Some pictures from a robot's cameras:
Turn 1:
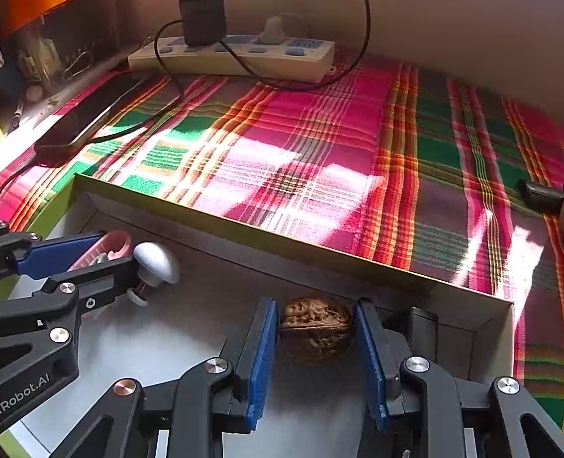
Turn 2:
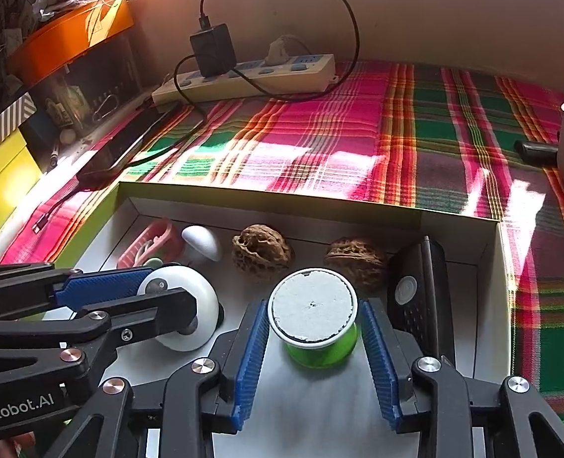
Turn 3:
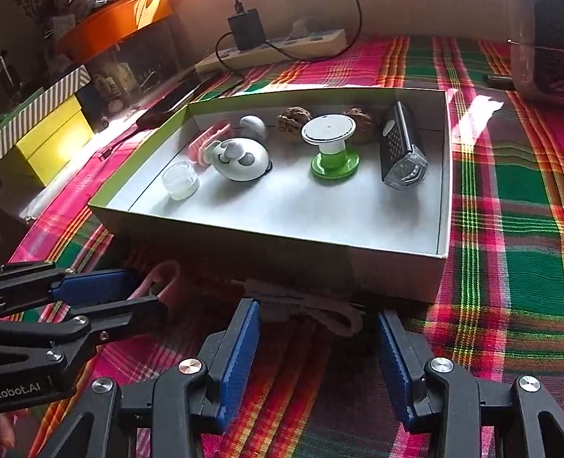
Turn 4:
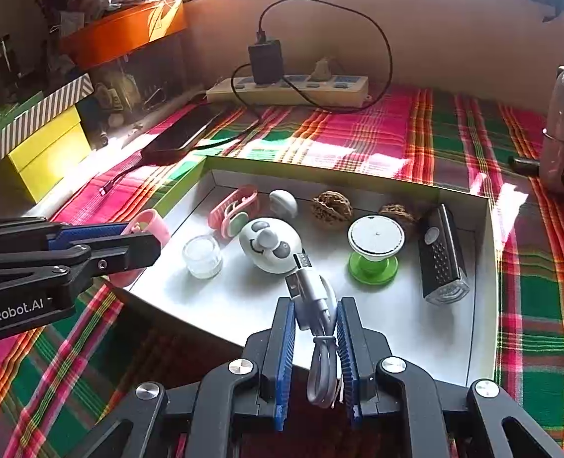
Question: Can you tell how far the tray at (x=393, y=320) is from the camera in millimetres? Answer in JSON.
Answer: {"result_mm": 168}

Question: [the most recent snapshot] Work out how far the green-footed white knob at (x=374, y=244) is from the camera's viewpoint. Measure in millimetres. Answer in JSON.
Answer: {"result_mm": 171}

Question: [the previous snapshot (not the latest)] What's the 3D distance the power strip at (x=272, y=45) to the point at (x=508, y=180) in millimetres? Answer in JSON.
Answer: {"result_mm": 385}

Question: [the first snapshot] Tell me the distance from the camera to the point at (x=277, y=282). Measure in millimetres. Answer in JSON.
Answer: {"result_mm": 145}

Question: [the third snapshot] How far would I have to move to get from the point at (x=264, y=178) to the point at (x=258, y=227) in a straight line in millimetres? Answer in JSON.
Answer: {"result_mm": 47}

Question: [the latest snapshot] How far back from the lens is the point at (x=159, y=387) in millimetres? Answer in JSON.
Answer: {"result_mm": 68}

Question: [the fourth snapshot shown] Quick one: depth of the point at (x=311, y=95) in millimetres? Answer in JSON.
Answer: {"result_mm": 402}

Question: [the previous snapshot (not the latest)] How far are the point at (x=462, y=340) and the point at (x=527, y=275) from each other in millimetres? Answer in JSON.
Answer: {"result_mm": 50}

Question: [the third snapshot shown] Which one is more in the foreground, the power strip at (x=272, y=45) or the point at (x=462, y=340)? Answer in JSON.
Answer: {"result": "point at (x=462, y=340)"}

